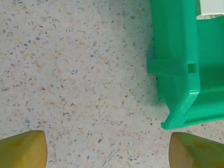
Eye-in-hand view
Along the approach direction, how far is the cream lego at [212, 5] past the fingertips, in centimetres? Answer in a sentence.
Projected onto the approach axis, the distance from the fingertips to the cream lego at [212, 5] comes to 16.0cm.

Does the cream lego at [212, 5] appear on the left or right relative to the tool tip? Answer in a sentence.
To grasp the cream lego at [212, 5], the jaws have to slide right.

